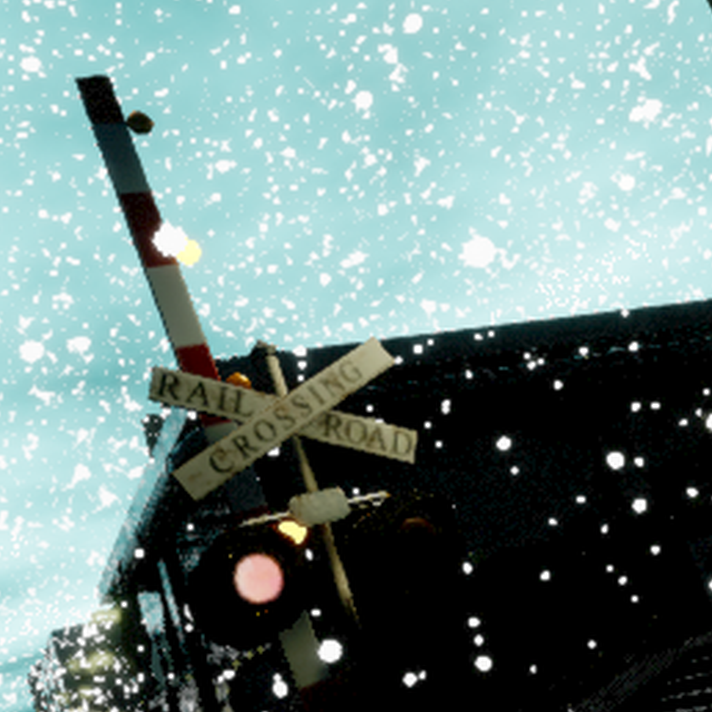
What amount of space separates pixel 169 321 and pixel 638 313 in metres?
21.4

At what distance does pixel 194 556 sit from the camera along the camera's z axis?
86.5ft

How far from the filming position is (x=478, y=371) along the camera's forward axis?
72.9ft

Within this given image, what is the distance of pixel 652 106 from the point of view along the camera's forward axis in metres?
6.94

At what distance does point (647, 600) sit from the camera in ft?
73.6

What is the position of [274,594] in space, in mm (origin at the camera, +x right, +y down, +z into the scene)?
(-527, 1590, 5548)

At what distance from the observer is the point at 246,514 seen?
5994 mm

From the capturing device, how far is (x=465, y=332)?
23061mm

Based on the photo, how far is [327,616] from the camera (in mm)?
18460

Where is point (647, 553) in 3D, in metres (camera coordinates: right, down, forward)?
(7.69, 5.37, 22.52)

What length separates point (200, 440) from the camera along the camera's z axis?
63.2ft

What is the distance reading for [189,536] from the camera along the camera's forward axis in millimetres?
26609

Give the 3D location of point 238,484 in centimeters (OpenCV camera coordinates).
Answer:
(-81, 95, 608)
